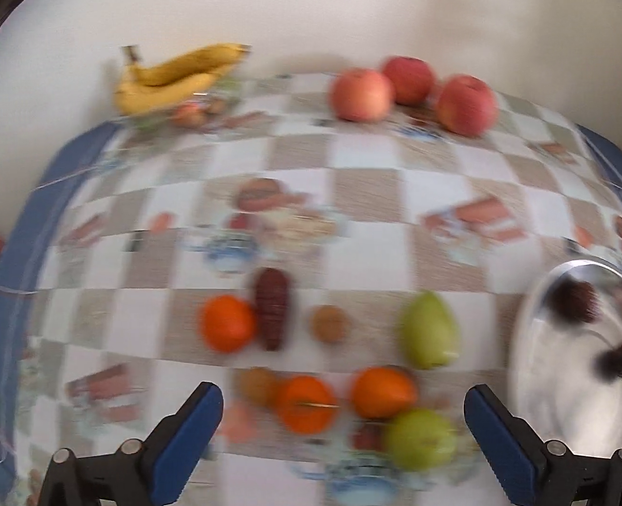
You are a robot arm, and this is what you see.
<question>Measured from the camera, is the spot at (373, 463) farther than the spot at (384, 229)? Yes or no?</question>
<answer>No.</answer>
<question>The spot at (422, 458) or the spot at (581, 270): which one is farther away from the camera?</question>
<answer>The spot at (581, 270).</answer>
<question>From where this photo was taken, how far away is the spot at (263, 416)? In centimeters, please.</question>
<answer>17.2cm.</answer>
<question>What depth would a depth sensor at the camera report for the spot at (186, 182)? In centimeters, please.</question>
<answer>29.7cm.</answer>
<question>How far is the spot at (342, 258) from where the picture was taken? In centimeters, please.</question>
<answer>22.9cm.</answer>
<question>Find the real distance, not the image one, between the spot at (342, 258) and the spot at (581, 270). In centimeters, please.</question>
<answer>21.8cm.</answer>
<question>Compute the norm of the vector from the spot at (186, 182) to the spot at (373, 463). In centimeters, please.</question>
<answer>31.6cm.</answer>
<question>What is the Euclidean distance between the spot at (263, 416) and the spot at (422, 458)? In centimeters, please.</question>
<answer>10.8cm.</answer>
